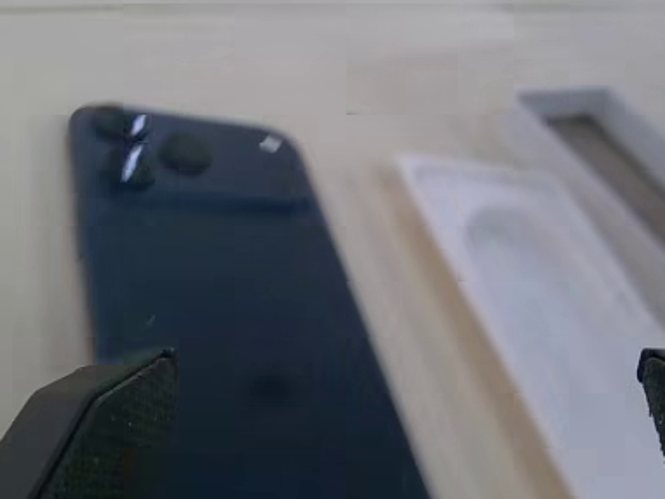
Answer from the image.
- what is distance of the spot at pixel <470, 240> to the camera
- About 25.1 centimeters.
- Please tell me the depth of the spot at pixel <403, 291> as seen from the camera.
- About 22.4 centimeters.
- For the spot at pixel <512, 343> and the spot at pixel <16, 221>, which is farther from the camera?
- The spot at pixel <512, 343>.
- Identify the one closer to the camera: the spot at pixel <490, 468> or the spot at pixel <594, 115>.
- The spot at pixel <490, 468>.
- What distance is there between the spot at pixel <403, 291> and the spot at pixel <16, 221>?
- About 11.6 centimeters.
